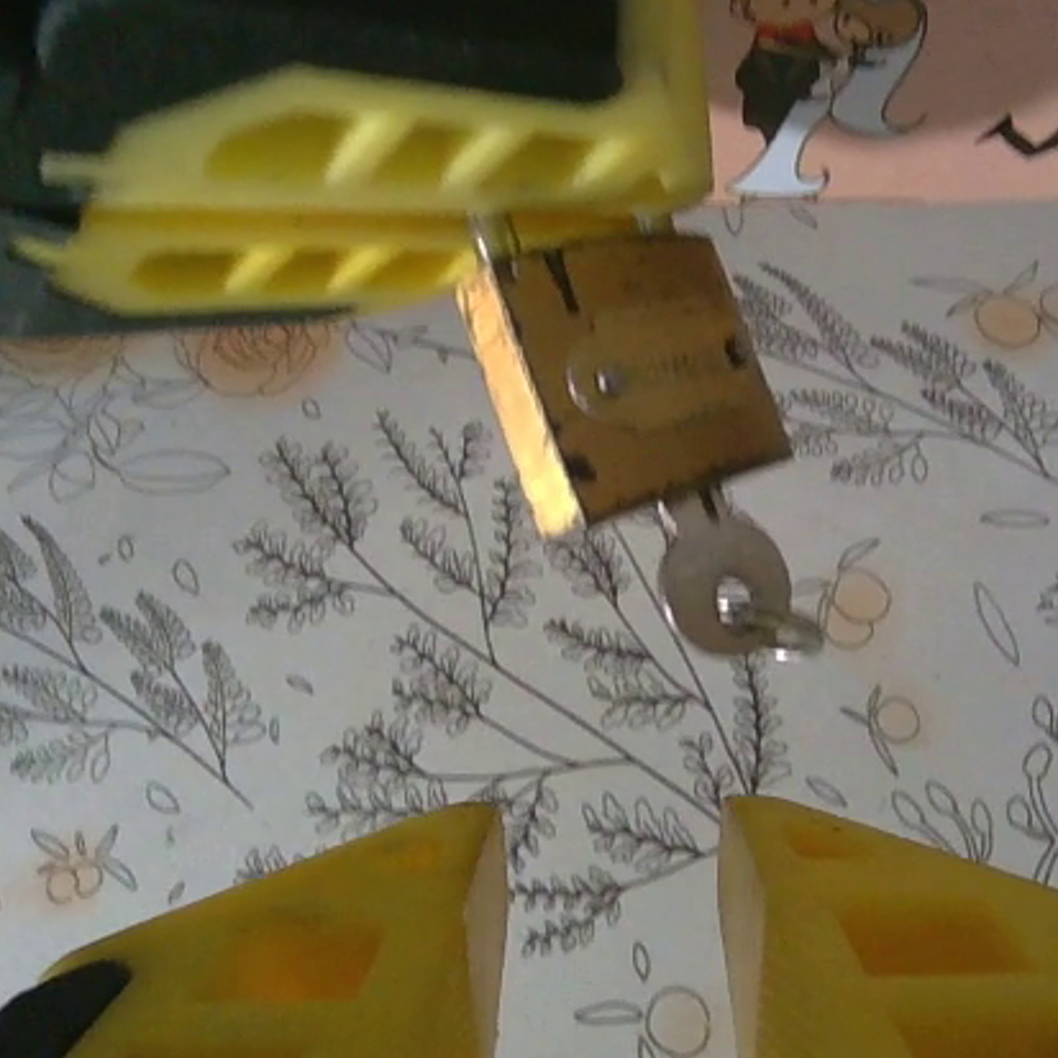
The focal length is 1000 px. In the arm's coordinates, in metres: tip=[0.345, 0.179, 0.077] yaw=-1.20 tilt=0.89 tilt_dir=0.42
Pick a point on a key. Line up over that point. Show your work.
Key: at (726, 585)
Spot straight below the gripper: (635, 884)
Error right in the picture: about 0.011 m
Error up in the picture: about 0.024 m
Picture right, in the arm's axes = (cos(yaw), sin(yaw)) = (cos(-1.20), sin(-1.20)) = (0.362, -0.932)
Picture up, in the arm's axes = (-sin(yaw), cos(yaw)) = (0.932, 0.362)
Move = error right * picture right + error up * picture up = 0.011 * (0.362, -0.932) + 0.024 * (0.932, 0.362) = (0.026, -0.002) m
New position = tip + move = (0.345, 0.179) + (0.026, -0.002) = (0.371, 0.177) m
Length of the move = sqrt(0.026^2 + (-0.002)^2) = 0.026 m
Lined up before moving (within 0.02 m)? 0.026 >= 0.02, so no
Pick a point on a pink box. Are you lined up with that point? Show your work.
Pink box: at (1002, 34)
Spot straight below the gripper: (635, 884)
Error right in the picture: about 0.052 m
Error up in the picture: about 0.095 m
Picture right, in the arm's axes = (cos(yaw), sin(yaw)) = (cos(-1.20), sin(-1.20)) = (0.362, -0.932)
Picture up, in the arm's axes = (-sin(yaw), cos(yaw)) = (0.932, 0.362)
Move = error right * picture right + error up * picture up = 0.052 * (0.362, -0.932) + 0.095 * (0.932, 0.362) = (0.107, -0.014) m
New position = tip + move = (0.345, 0.179) + (0.107, -0.014) = (0.452, 0.165) m
Length of the move = sqrt(0.107^2 + (-0.014)^2) = 0.108 m
Lined up (within 0.02 m)? 0.108 >= 0.02, so no
